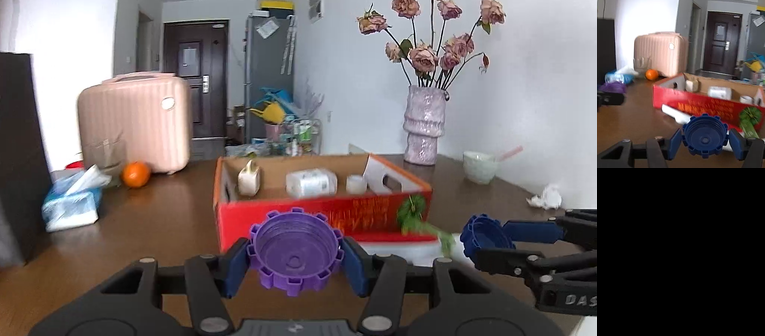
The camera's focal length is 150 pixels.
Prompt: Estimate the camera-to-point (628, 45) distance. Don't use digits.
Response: three hundred forty-five centimetres

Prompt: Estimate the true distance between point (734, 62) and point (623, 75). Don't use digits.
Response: four hundred fifty-eight centimetres

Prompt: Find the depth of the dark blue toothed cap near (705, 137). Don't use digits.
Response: fourteen centimetres

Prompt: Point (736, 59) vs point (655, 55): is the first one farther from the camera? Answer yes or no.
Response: yes

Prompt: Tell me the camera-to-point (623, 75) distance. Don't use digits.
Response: sixty-two centimetres

